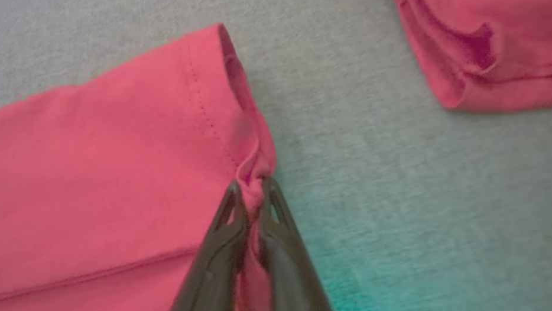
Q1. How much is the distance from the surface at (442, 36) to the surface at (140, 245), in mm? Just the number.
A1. 149

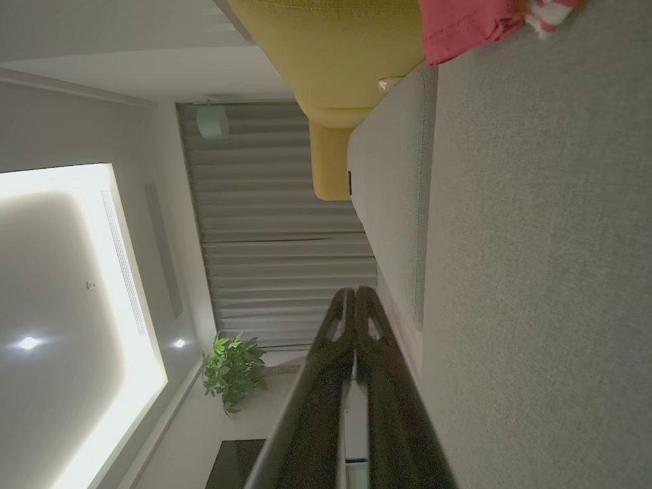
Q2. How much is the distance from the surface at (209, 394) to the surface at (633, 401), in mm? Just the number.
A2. 4102

